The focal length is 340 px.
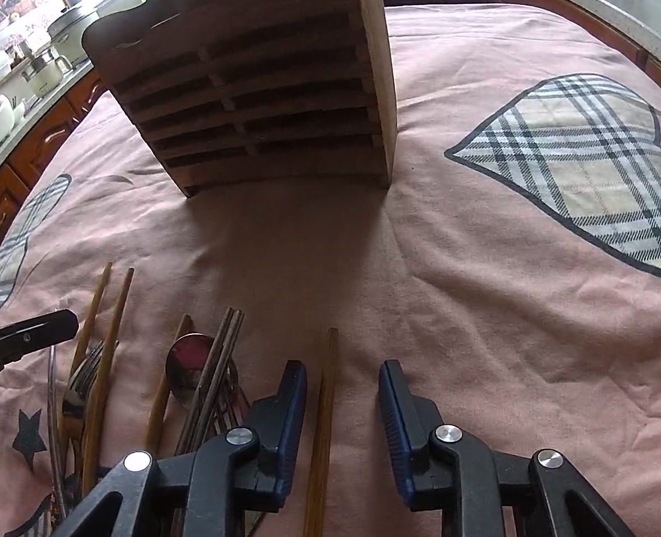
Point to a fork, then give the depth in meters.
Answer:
(84, 386), 0.141 meters

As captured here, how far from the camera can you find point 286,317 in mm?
146

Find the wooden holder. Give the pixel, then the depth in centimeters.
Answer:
(266, 84), 14.0 centimeters

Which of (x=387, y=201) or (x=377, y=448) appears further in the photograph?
(x=387, y=201)

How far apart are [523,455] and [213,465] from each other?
97mm

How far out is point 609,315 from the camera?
106 mm

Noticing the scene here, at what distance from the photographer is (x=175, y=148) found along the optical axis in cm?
18.4

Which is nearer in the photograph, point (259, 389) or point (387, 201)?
point (259, 389)

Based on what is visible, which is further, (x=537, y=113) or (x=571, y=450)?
(x=537, y=113)

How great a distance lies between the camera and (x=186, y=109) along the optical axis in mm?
158

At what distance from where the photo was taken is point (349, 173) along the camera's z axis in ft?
0.593

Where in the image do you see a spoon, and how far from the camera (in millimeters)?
[190, 360], 130 millimeters

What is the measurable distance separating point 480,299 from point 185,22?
175mm

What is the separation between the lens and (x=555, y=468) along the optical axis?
0.191 ft

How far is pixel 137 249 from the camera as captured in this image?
200 millimetres

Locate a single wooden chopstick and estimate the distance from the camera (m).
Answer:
[324,436], 0.113 m

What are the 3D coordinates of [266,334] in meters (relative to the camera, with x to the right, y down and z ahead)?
(-0.028, 0.028, 0.144)

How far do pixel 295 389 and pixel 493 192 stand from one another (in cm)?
13.5

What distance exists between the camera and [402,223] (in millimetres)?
162

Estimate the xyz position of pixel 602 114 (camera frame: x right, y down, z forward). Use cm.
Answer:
(19.1, -11.3, 16.9)

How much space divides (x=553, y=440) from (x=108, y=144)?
0.469m
